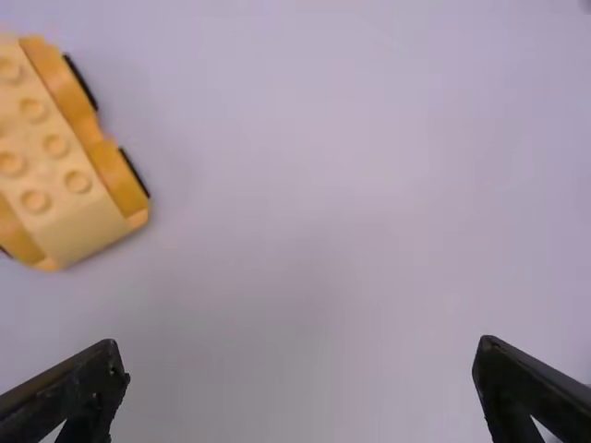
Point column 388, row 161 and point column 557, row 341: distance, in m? 0.190 meters
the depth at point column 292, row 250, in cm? 20.6 centimeters
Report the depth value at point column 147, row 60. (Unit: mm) 190 millimeters
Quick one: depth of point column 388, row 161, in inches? 9.2 inches
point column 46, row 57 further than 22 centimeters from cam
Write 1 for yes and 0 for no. 0
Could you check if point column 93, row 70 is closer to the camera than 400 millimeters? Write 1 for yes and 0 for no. 1
